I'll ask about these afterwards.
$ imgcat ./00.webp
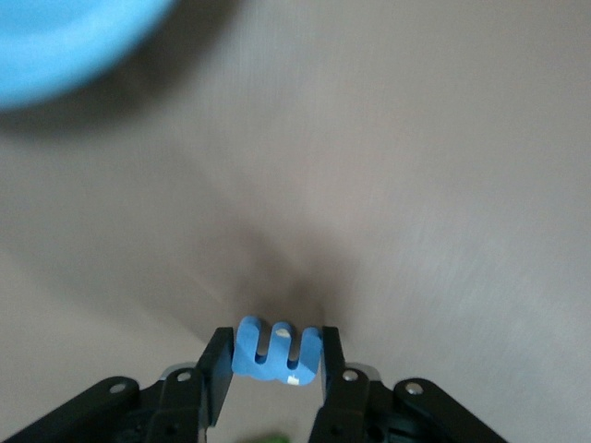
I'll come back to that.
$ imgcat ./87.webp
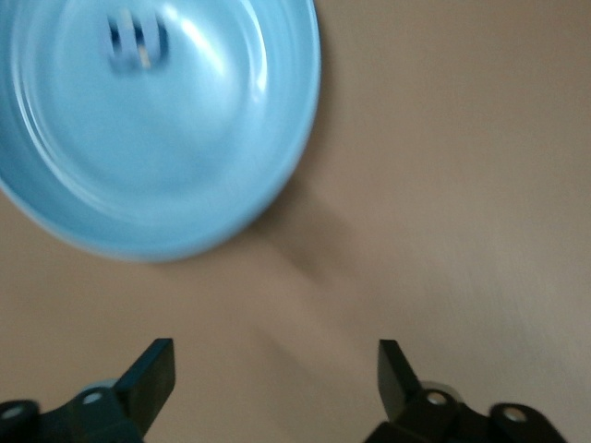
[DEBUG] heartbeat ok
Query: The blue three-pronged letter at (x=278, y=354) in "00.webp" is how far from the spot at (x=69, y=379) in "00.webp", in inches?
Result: ~4.1 inches
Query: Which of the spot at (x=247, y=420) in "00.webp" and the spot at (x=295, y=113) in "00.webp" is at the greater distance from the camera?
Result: the spot at (x=247, y=420) in "00.webp"
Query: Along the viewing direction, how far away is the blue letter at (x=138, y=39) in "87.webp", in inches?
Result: ~7.6 inches
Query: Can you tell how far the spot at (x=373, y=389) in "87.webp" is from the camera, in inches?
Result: ~8.8 inches
